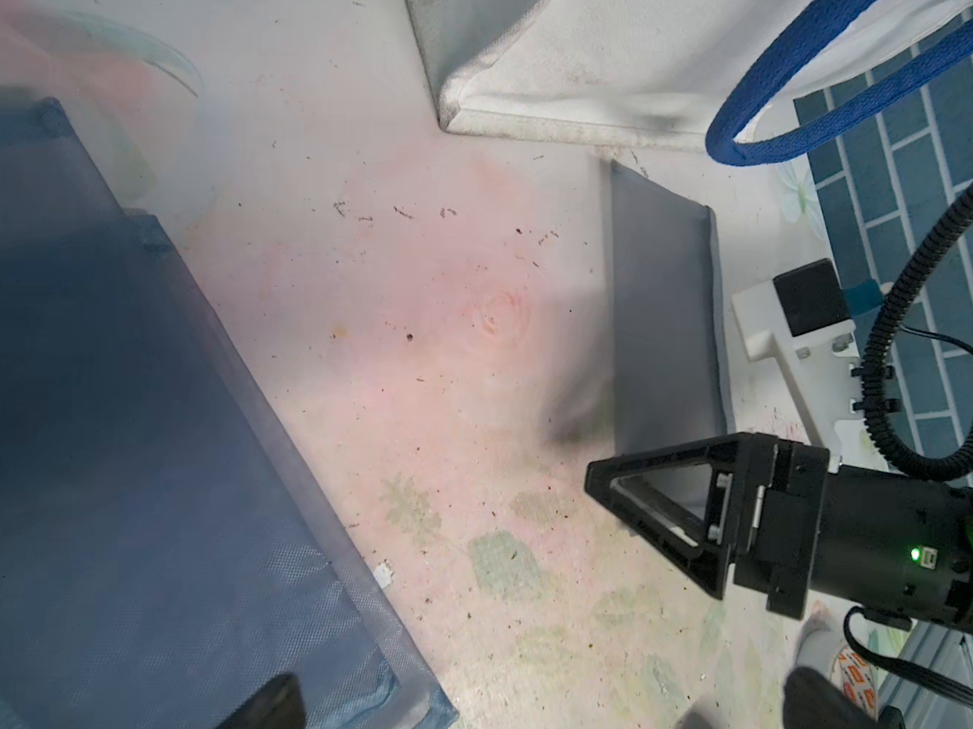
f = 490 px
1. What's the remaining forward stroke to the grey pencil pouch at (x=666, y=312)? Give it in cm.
27.9 centimeters.
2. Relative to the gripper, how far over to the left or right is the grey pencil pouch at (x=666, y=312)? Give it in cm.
8.9 centimeters to the right.
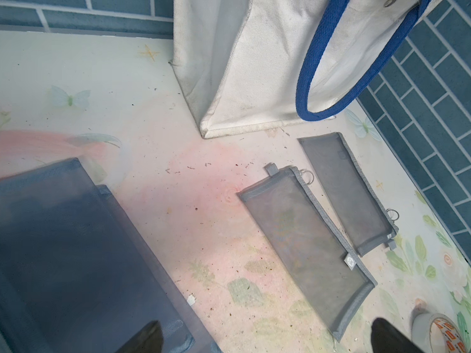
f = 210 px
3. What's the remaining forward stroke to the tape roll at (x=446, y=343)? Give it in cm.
15.6 centimeters.
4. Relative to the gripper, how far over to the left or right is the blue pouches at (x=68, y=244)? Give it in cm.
20.5 centimeters to the left.
